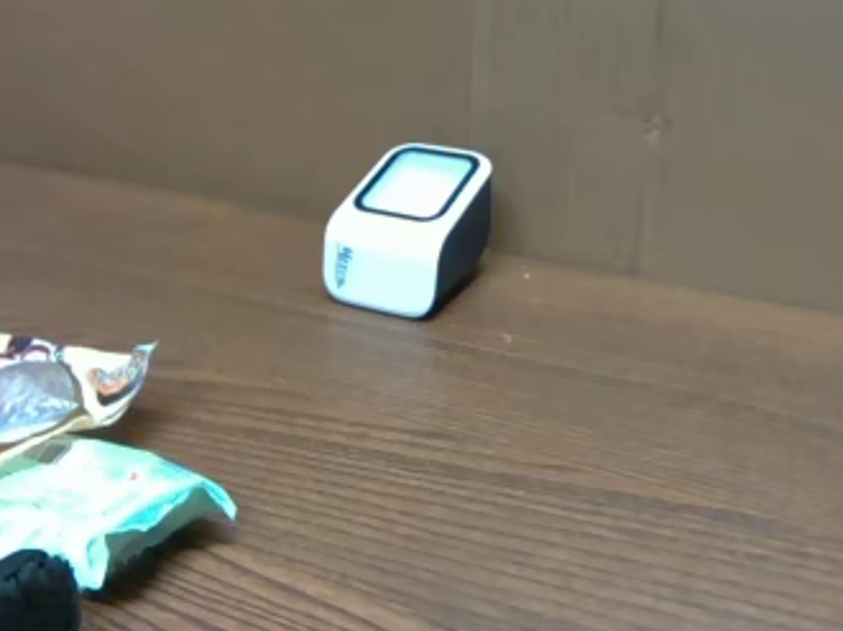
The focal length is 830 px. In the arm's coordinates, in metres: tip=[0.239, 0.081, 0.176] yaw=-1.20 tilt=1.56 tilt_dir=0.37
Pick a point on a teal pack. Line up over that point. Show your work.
Teal pack: pixel (93, 501)
Going straight down, the gripper lands: below the picture
Gap right in the picture: about -0.167 m
Gap up in the picture: about 0.201 m
Picture right, in the arm's axes = (cos(yaw), sin(yaw)) = (cos(-1.20), sin(-1.20)) = (0.362, -0.932)
Picture up, in the arm's axes = (-sin(yaw), cos(yaw)) = (0.932, 0.362)
Move = gap right * picture right + gap up * picture up = -0.167 * (0.362, -0.932) + 0.201 * (0.932, 0.362) = (0.127, 0.228) m
New position = tip + move = (0.239, 0.081) + (0.127, 0.228) = (0.366, 0.309) m
Distance to move = sqrt(0.127^2 + 0.228^2) = 0.261 m
Already lined up (within 0.02 m)? 0.261 >= 0.02, so no
